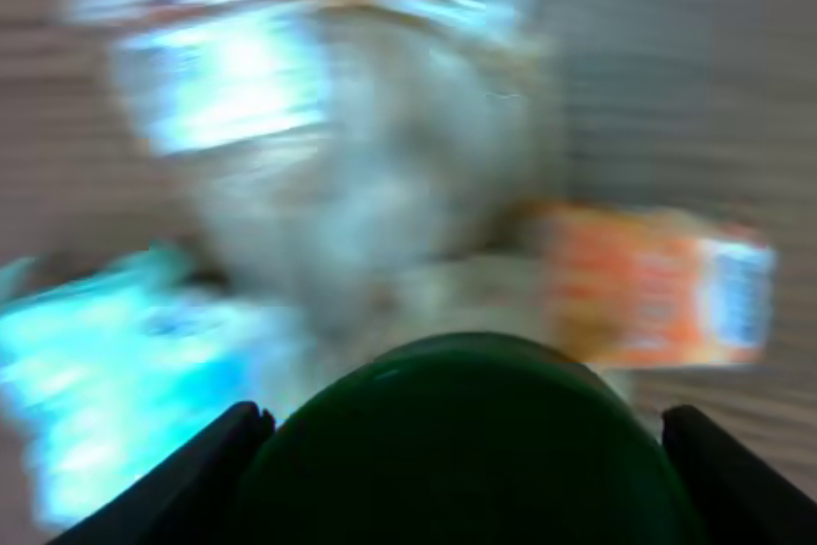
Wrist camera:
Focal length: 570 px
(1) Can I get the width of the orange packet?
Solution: Approx. 5.2cm
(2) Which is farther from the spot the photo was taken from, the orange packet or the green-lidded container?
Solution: The orange packet
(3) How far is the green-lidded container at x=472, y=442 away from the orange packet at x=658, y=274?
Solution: Approx. 12.8cm
